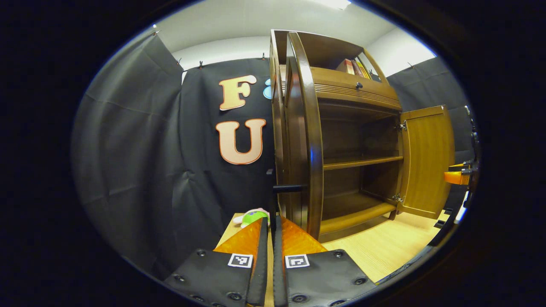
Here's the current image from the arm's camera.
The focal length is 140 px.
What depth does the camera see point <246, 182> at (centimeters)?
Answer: Maybe 93.3 cm.
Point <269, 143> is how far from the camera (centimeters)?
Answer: I'd estimate 89.8 cm.
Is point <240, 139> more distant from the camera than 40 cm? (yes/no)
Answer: Yes.
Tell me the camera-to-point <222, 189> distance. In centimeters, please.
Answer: The depth is 94.1 cm.
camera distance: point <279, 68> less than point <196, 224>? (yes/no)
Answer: Yes.
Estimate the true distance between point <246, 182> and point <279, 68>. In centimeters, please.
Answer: Straight line: 81.4 cm.
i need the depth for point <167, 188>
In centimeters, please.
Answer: Roughly 58.7 cm from the viewpoint.
